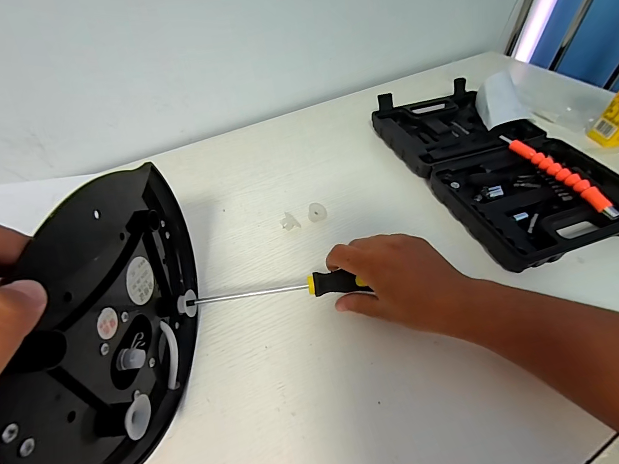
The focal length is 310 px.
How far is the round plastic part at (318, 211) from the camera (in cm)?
40.2
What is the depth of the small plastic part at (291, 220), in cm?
39.5
